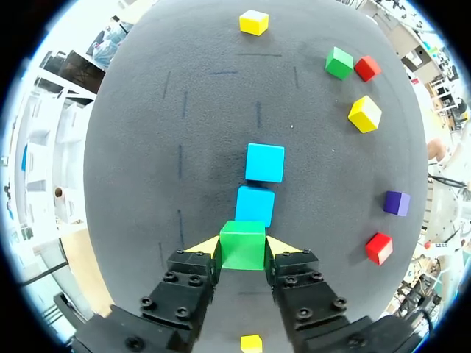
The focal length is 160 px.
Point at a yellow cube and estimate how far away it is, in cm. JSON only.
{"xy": [365, 113], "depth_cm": 11.8}
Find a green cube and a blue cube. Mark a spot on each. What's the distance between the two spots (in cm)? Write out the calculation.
Green cube: pixel (241, 238), depth ≈ 9.7 cm
Blue cube: pixel (266, 158), depth ≈ 12.4 cm
Gap across the image ≈ 5.9 cm
Depth gap = 12.4 − 9.7 = 2.7 cm
Straight-line distance = √(gap across the image² + depth gap²) = √(5.9² + 2.7²) = 6.5 cm
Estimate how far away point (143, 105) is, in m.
0.157
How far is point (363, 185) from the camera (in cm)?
14.9
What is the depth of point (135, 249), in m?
0.163
